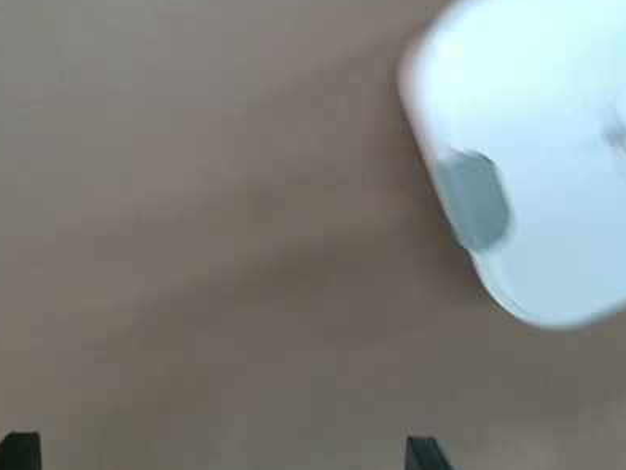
Q: Tell me the distance from the viewpoint to the surface at (531, 188).
A: 41.4 cm
Q: Which is closer: the surface at (236, 107), the surface at (340, 356)?
A: the surface at (236, 107)
Q: What depth does the camera see the surface at (105, 423) at?
A: 57.1 cm
Q: What's the camera depth reading for the surface at (542, 418)?
A: 64.7 cm
Q: What depth does the camera see the surface at (97, 176) at?
A: 50.7 cm
Q: What's the distance from my viewpoint to the surface at (328, 66)?
A: 51.4 cm
